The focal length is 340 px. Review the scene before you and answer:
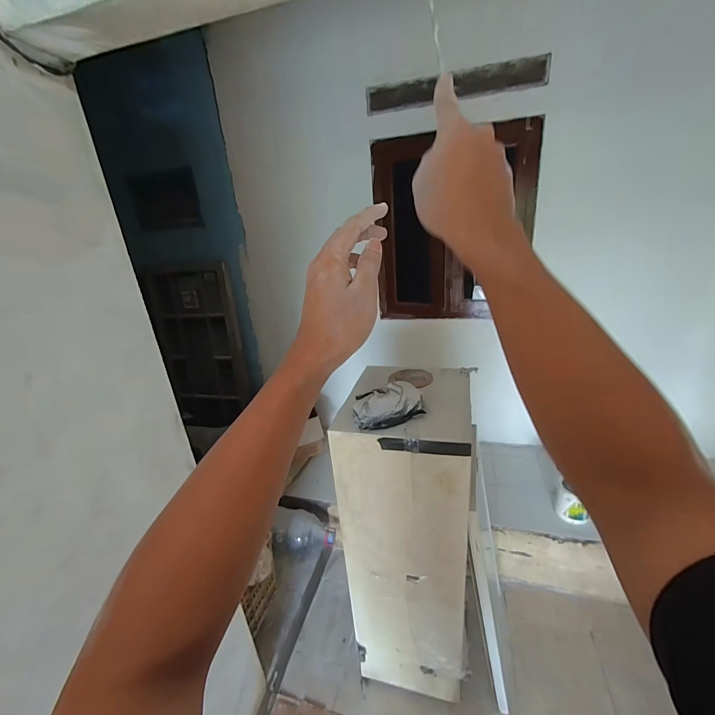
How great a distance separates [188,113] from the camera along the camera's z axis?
6.705 feet

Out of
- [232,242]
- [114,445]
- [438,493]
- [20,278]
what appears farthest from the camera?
[232,242]

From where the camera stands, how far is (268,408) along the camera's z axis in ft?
0.87

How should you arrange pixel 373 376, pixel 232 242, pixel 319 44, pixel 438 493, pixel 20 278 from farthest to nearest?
pixel 232 242, pixel 319 44, pixel 373 376, pixel 438 493, pixel 20 278

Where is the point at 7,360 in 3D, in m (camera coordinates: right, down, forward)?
(-0.640, 0.006, 0.625)

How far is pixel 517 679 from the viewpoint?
154.8 cm

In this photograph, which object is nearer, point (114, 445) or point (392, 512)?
point (114, 445)

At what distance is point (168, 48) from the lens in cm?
183.3

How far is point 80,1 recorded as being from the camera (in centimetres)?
53.7

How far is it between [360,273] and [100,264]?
764 millimetres

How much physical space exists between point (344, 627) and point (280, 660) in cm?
34.3

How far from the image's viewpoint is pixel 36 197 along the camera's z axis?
0.65 m

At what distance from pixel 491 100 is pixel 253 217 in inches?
61.50

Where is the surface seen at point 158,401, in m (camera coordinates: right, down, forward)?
(-0.549, 0.122, 0.946)

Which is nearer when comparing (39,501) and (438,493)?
(39,501)

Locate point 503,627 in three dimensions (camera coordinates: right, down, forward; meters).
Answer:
(0.728, 1.353, 1.712)

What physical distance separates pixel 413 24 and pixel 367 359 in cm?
181.2

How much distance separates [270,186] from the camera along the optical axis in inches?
90.74

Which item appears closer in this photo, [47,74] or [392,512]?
[47,74]

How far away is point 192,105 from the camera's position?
2024 millimetres

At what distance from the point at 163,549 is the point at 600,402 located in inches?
12.81

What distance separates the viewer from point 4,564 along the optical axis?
0.65m

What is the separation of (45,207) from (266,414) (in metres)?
0.75
